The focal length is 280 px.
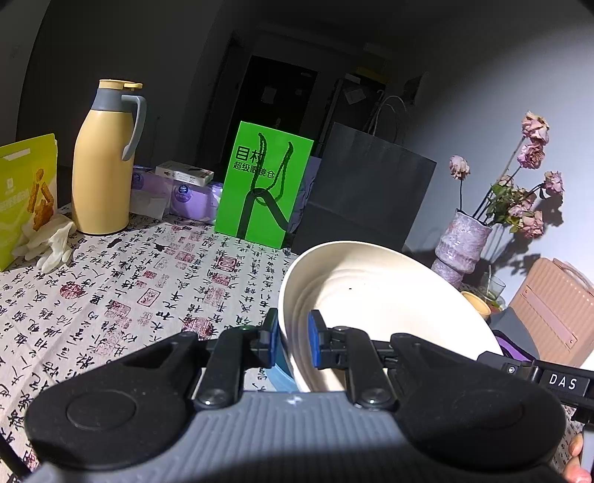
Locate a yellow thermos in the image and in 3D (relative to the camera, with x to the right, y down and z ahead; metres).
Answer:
(104, 159), at (-0.376, -0.173, 0.431)

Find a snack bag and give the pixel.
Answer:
(26, 196)

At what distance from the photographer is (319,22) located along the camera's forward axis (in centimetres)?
299.2

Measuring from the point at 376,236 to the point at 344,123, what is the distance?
2.856 metres

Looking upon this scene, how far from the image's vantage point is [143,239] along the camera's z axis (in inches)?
21.46

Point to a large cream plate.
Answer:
(378,297)

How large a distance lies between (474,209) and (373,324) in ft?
4.161

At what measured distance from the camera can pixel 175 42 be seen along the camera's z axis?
210.0cm

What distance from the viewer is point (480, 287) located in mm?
752

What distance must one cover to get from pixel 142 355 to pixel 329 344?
0.071 meters

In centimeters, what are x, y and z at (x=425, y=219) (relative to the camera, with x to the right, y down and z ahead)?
(81.7, -17.7, 160.8)

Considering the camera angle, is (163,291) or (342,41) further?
(342,41)

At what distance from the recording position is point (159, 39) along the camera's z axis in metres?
2.044

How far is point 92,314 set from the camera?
31.6 cm

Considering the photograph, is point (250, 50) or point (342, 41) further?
point (250, 50)

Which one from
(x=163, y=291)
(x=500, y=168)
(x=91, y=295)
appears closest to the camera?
(x=91, y=295)

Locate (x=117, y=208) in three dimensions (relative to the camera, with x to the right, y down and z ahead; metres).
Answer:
(-0.384, -0.084, 0.504)

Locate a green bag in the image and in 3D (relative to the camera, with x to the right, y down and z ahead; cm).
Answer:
(264, 186), at (-7.5, -14.7, 65.0)

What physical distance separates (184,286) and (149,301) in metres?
0.079

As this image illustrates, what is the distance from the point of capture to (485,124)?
113.9cm

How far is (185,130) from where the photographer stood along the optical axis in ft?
8.995
